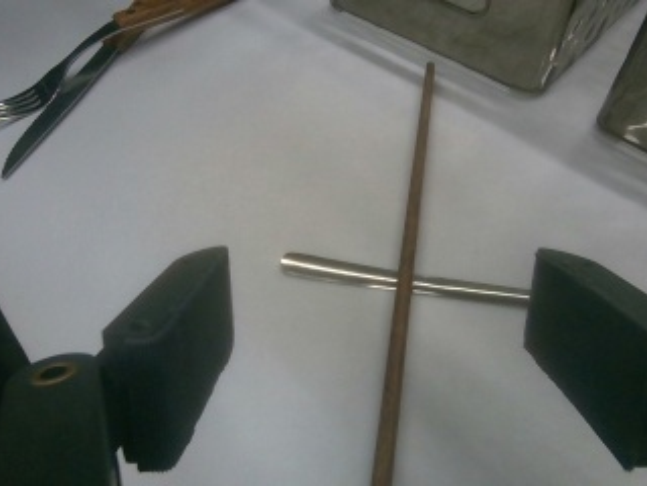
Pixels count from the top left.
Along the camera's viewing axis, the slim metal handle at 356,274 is 0.176 m out.
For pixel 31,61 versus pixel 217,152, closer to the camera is pixel 217,152.
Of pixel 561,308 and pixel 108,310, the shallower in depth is pixel 561,308.
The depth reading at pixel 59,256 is 0.205 m.
